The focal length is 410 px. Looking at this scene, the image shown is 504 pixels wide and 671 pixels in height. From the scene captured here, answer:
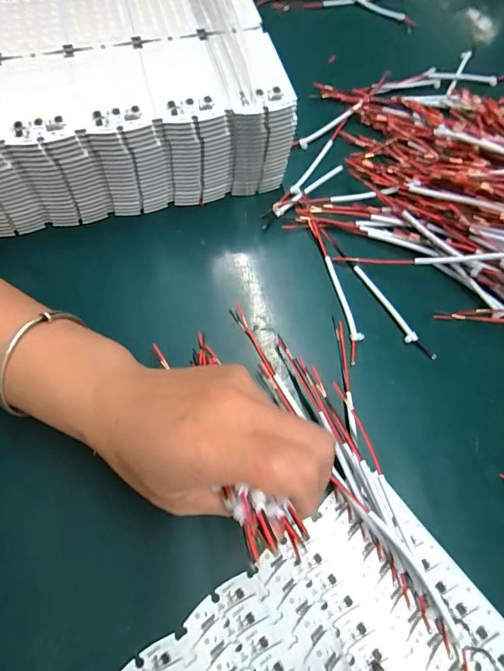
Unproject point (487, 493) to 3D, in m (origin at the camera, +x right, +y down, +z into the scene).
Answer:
(0.152, 0.102, 0.268)

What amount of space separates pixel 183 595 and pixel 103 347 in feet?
0.50

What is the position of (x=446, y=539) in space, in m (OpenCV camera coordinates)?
(0.118, 0.125, 0.252)

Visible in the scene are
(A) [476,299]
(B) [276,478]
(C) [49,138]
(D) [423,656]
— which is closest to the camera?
(B) [276,478]

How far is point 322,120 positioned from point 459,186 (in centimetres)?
15.0

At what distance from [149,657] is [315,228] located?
309 mm

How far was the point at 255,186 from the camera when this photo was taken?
35.9 cm

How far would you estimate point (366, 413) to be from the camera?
0.29m

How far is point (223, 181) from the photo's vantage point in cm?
34.5

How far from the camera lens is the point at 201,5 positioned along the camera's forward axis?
0.34 metres

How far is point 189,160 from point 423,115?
0.24m

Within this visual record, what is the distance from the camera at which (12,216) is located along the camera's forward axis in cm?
31.9

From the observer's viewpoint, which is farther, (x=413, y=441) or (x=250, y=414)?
(x=413, y=441)

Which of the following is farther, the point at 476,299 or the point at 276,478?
the point at 476,299

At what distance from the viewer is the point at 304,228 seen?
0.35 m

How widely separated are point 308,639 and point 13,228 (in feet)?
1.15

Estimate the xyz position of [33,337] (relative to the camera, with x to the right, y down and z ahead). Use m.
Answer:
(-0.121, 0.001, 0.230)

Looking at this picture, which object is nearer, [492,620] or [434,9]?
[492,620]

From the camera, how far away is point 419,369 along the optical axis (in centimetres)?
30.2

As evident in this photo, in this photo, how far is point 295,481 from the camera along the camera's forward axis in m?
0.17

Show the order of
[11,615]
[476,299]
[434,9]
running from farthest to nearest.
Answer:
[434,9] > [476,299] > [11,615]

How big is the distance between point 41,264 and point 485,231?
350 mm

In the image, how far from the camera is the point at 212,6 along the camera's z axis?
33.5cm
